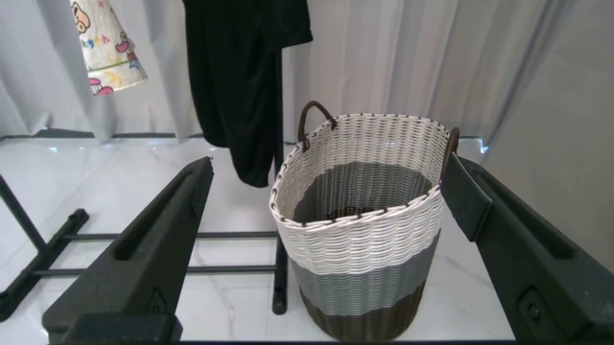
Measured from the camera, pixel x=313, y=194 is 0.80 m away.
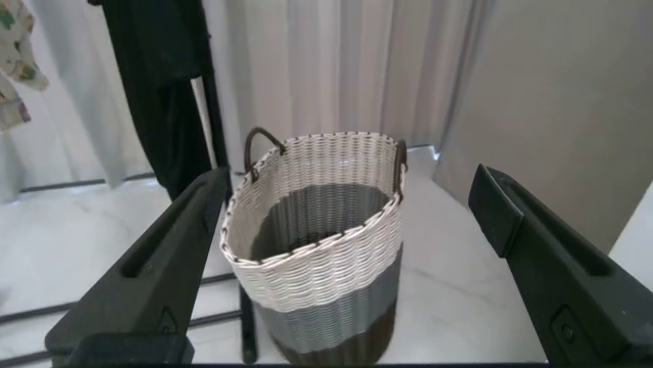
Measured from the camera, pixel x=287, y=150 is 0.80 m away.
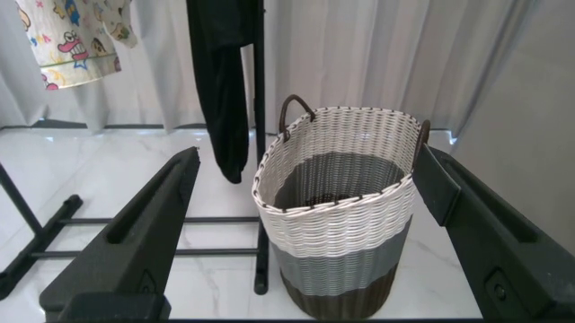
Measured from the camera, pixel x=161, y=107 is 1.48 m away.
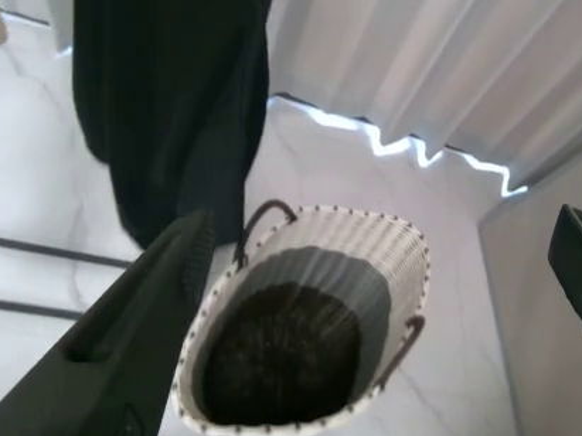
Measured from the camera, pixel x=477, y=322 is 1.32 m away.
